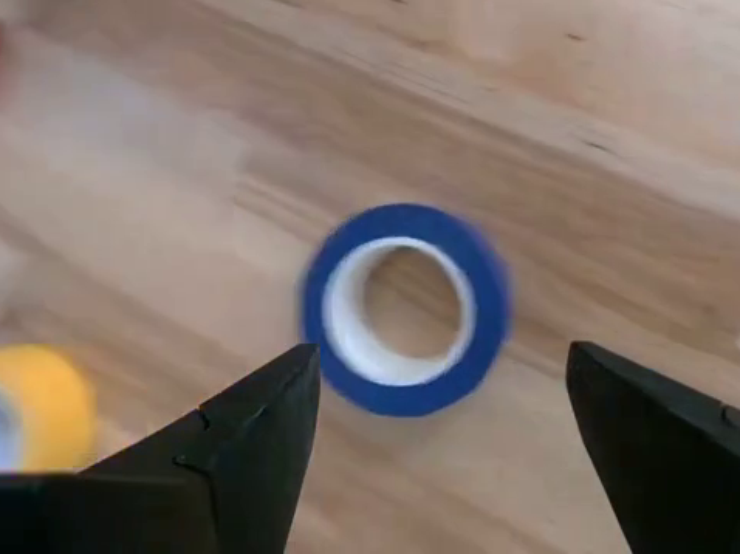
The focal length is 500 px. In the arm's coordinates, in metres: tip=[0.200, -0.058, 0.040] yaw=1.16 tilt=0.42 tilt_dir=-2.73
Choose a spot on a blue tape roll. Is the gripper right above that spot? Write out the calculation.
Blue tape roll: pixel (403, 386)
Going straight down, the gripper lands at: (476, 334)
Offset right in the image ≈ -0.021 m
Offset up in the image ≈ -0.017 m
Image right, in the arm's axes = (cos(yaw), sin(yaw)) = (cos(1.16), sin(1.16)) = (0.399, 0.917)
Image up, in the arm's axes = (-sin(yaw), cos(yaw)) = (-0.917, 0.399)
Move = offset right × image right + offset up × image up = -0.021 × (0.399, 0.917) + (-0.017) × (-0.917, 0.399) = (0.007, -0.026) m
Goal = tip + move = (0.200, -0.058) + (0.007, -0.026) = (0.207, -0.084) m
Length of the move = √(0.007² + (-0.026)²) = 0.027 m
Lined up (within 0.02 m)? 0.027 ≥ 0.02, so no
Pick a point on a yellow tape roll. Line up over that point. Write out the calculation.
Yellow tape roll: pixel (11, 400)
Going straight down, the gripper lands at: (476, 334)
Offset right in the image ≈ -0.178 m
Offset up in the image ≈ -0.036 m
Image right, in the arm's axes = (cos(yaw), sin(yaw)) = (cos(1.16), sin(1.16)) = (0.399, 0.917)
Image up, in the arm's axes = (-sin(yaw), cos(yaw)) = (-0.917, 0.399)
Move = offset right × image right + offset up × image up = -0.178 × (0.399, 0.917) + (-0.036) × (-0.917, 0.399) = (-0.038, -0.178) m
Goal = tip + move = (0.200, -0.058) + (-0.038, -0.178) = (0.162, -0.236) m
Length of the move = √((-0.038)² + (-0.178)²) = 0.182 m
Lined up before moving (within 0.02 m)? 0.182 ≥ 0.02, so no
